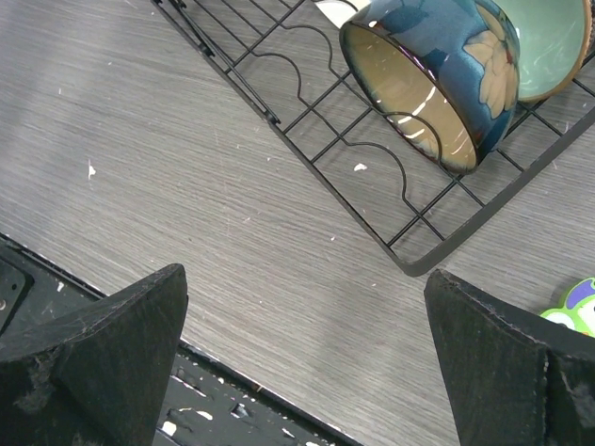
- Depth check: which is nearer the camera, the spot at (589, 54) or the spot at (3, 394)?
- Weighing the spot at (589, 54) against the spot at (3, 394) for camera distance, the nearer is the spot at (3, 394).
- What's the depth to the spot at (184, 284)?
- Measured from the camera, the spot at (184, 284) is 150 millimetres away.
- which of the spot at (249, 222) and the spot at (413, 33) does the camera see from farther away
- In terms of distance to the camera, between the spot at (249, 222) and the spot at (413, 33) the larger belongs to the spot at (249, 222).
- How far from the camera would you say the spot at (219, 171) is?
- In camera coordinates, the spot at (219, 171) has a depth of 377 millimetres.
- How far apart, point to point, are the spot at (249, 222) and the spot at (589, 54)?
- Straight-line distance, the spot at (249, 222) to the spot at (589, 54): 288 millimetres.
